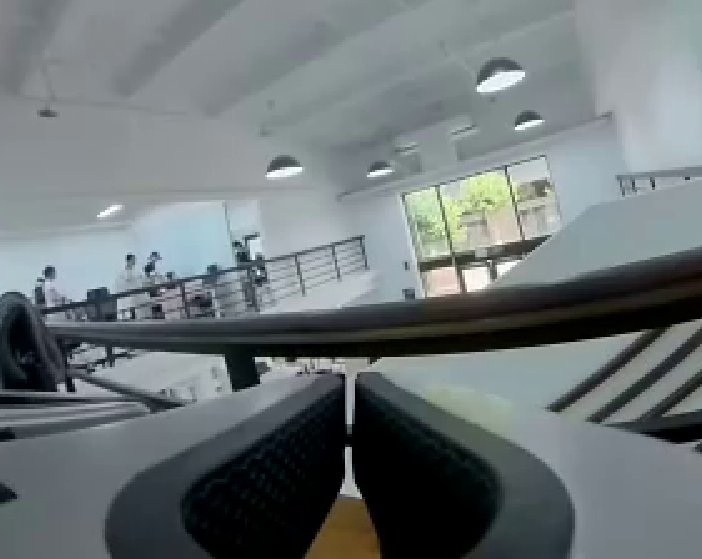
What's the range from the camera to point (435,46)?

3.99m

Does point (480,48) fall at a range of less than 2m from the camera? True or false?

false

How far off is point (495,51) from whoever took this picture?

4.05m

dist point (43,131) to point (495,51)?

5.62m

between point (308,193) and point (43,131) which is further from camera

point (308,193)

Point (443,103) — depth?

5.17m

What depth does the camera see point (410,113) at?

5.21m

Measure the straight-line distance from point (435,46) to point (480,48).

0.65m

